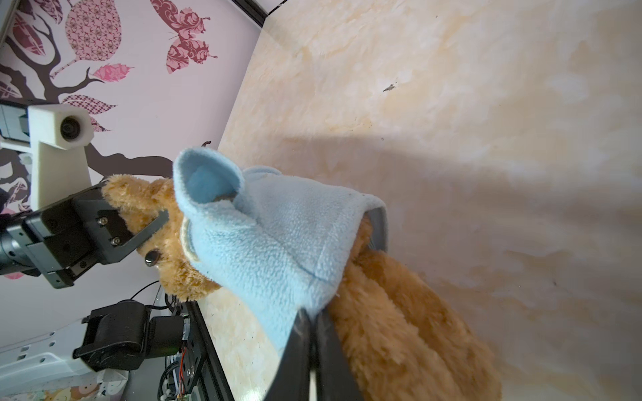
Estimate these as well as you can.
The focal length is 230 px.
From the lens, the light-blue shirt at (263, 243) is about 9.8 centimetres away.
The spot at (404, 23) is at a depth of 26.6 centimetres.
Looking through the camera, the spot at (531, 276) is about 13.5 centimetres away.
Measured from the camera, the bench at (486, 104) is 17.9 centimetres away.
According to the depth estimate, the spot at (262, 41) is 64.3 centimetres from the camera.
